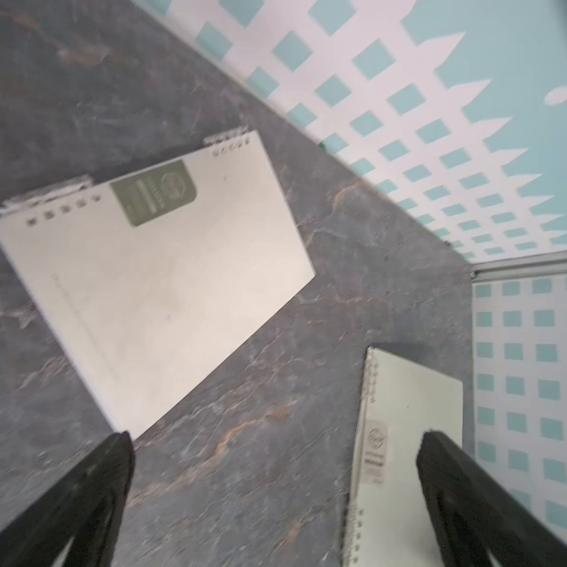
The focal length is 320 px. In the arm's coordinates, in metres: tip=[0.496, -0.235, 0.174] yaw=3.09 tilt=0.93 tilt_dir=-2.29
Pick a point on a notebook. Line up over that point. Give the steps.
Notebook: at (157, 261)
Going straight down, the gripper lands at: (124, 396)
Gap right in the image ≈ 0.014 m
Gap up in the image ≈ 0.087 m
Image right, in the arm's axes = (cos(yaw), sin(yaw)) = (cos(3.09), sin(3.09)) = (-0.999, 0.052)
Image up, in the arm's axes = (-sin(yaw), cos(yaw)) = (-0.052, -0.999)
Move = gap right * image right + gap up * image up = 0.014 * (-0.999, 0.052) + 0.087 * (-0.052, -0.999) = (-0.019, -0.086) m
Goal = tip + move = (0.496, -0.235) + (-0.019, -0.086) = (0.477, -0.321) m
Length of the move = sqrt((-0.019)^2 + (-0.086)^2) = 0.088 m
Already lined up (within 0.02 m)? 0.088 >= 0.02, so no
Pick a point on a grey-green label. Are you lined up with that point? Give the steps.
Grey-green label: at (160, 190)
Going straight down, the gripper lands at: (124, 396)
Gap right in the image ≈ 0.013 m
Gap up in the image ≈ 0.140 m
Image right, in the arm's axes = (cos(yaw), sin(yaw)) = (cos(3.09), sin(3.09)) = (-0.999, 0.052)
Image up, in the arm's axes = (-sin(yaw), cos(yaw)) = (-0.052, -0.999)
Move = gap right * image right + gap up * image up = 0.013 * (-0.999, 0.052) + 0.140 * (-0.052, -0.999) = (-0.020, -0.139) m
Goal = tip + move = (0.496, -0.235) + (-0.020, -0.139) = (0.476, -0.374) m
Length of the move = sqrt((-0.020)^2 + (-0.139)^2) = 0.140 m
Lined up (within 0.02 m)? 0.140 >= 0.02, so no
